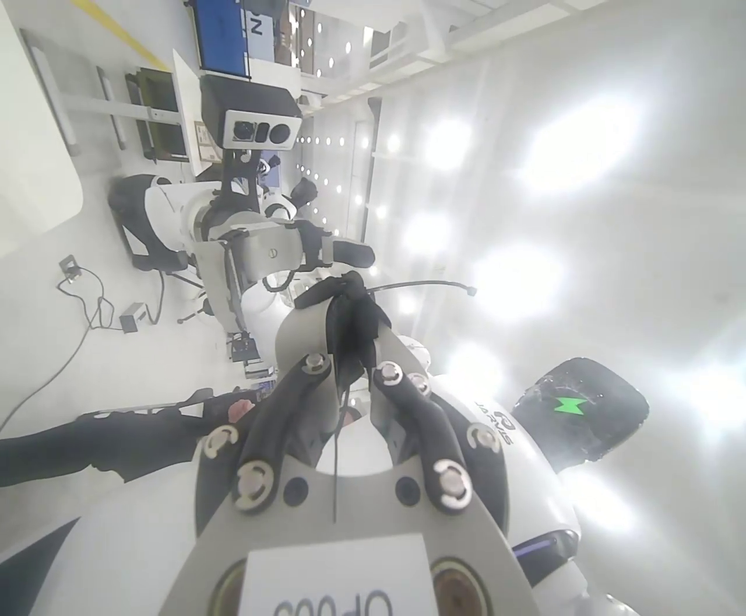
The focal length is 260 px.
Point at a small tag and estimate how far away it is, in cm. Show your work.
Pixel: (382, 576)
Endpoints: (246, 575), (430, 575)
Size in the image = 430 - 246 = 184 px
Actual size ≈ 3.3 cm
Depth = focal length × actual size / size in the image = 260 × 3.3 / 184 = 4.7 cm
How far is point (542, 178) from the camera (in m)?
3.391
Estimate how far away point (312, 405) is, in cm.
8.7
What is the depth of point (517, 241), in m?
3.670
